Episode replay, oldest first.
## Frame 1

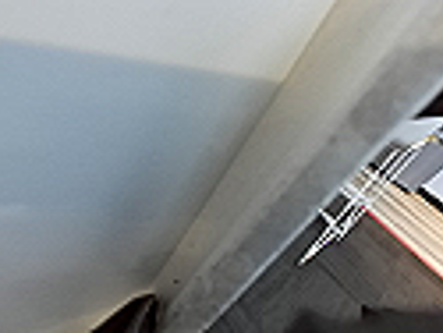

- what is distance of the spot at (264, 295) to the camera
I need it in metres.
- Estimated at 1.46 m.
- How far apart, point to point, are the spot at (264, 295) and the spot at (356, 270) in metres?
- roughly 0.77 m
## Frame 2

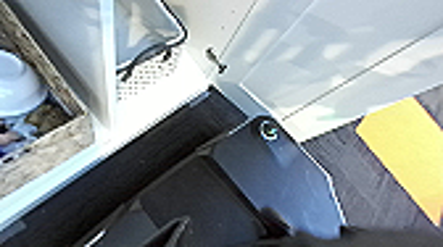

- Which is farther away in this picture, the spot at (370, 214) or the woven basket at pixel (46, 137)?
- It would be the spot at (370, 214).
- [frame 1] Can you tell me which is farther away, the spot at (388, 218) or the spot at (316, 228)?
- the spot at (388, 218)
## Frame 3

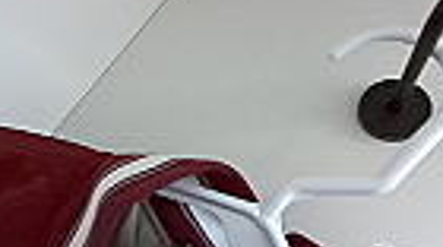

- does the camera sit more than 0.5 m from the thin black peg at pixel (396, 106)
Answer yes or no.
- no
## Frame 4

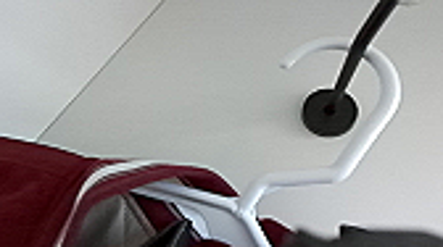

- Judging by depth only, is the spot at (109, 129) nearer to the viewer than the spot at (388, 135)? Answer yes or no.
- no
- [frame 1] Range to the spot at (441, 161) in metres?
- Approximately 3.17 m.
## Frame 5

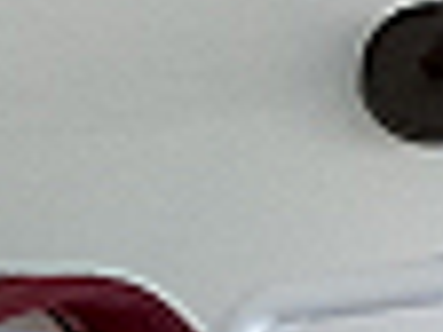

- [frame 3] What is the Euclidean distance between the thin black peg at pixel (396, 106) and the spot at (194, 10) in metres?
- Roughly 0.23 m.
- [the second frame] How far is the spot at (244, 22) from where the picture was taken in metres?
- The camera is 0.61 m from the spot at (244, 22).
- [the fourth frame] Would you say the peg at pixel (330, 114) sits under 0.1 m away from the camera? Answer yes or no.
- no
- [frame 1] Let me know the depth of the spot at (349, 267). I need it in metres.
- Somewhere near 1.93 m.
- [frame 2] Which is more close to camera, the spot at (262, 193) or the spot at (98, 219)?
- The spot at (262, 193).
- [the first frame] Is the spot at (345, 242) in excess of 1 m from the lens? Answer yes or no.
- yes
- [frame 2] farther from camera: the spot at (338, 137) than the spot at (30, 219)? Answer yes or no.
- yes
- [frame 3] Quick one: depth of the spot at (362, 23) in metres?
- I'd estimate 0.27 m.
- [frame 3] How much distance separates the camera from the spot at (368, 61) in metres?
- It's roughly 0.25 m from the lens.
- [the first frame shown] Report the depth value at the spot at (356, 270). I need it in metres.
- About 1.93 m.
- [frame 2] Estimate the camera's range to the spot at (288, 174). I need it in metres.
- 0.62 m.
